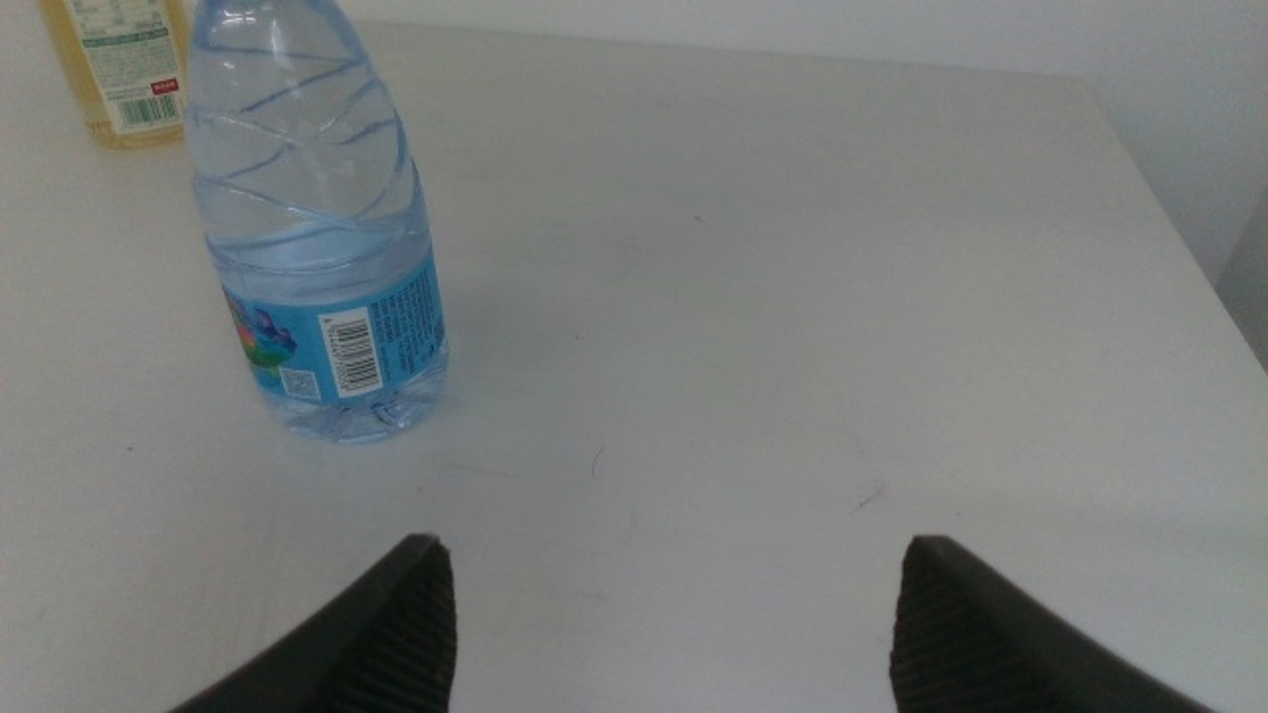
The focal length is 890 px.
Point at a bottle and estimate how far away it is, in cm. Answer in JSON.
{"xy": [306, 175], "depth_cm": 23.8}
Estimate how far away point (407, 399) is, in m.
0.295
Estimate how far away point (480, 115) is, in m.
0.509
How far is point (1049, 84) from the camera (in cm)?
57.1
